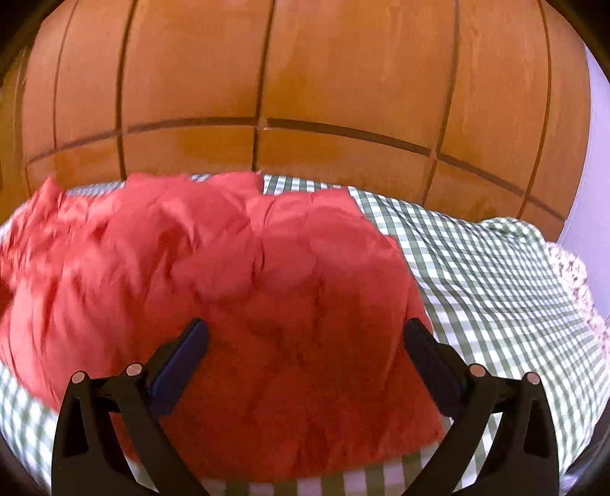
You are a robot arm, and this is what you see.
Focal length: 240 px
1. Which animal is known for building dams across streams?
The beaver
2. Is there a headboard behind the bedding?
Yes, a brown padded-looking headboard stands behind it.
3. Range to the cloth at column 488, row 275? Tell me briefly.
32 centimetres from the camera.
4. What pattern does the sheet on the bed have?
It has a green and white checked gingham pattern.
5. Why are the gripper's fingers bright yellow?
They aren't yellow; the gripper's fingers are black.
